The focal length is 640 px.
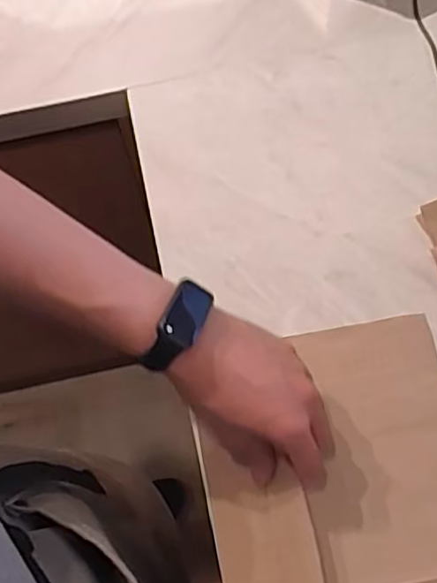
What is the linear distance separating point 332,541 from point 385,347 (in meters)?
0.16

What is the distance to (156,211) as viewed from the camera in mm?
575

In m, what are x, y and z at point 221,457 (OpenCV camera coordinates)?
(0.002, 0.130, 0.496)

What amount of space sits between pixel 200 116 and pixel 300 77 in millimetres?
104

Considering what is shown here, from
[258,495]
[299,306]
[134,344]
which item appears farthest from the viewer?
[299,306]

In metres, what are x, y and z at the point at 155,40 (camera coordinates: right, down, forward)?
(-0.062, -0.249, 0.648)

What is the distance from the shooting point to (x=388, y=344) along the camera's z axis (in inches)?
20.43

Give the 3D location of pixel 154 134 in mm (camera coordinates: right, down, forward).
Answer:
(-59, -144, 600)

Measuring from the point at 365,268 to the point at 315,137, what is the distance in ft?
0.45

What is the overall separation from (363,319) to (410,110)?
213 mm

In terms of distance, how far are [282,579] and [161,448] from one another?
3.570ft

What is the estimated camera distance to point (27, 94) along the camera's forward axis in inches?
24.58

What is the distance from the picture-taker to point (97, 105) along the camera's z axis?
0.64 meters

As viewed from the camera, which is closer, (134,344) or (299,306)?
(134,344)

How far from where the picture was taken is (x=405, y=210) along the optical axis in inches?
22.20

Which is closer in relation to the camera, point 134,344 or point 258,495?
point 134,344

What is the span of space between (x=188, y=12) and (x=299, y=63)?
5.10 inches

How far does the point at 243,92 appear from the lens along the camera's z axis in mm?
616

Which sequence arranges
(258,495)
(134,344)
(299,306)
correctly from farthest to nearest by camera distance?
(299,306) > (258,495) > (134,344)

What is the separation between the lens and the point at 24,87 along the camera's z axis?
62.9cm

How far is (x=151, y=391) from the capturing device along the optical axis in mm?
1494

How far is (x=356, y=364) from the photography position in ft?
1.69
